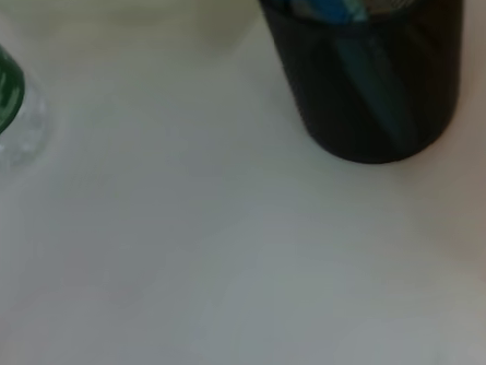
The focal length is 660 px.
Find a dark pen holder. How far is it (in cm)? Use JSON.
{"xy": [376, 83], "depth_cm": 24.9}
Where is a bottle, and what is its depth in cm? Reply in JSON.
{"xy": [12, 108], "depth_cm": 30.8}
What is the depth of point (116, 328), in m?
0.298
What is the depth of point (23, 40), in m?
0.360
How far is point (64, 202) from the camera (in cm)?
32.3
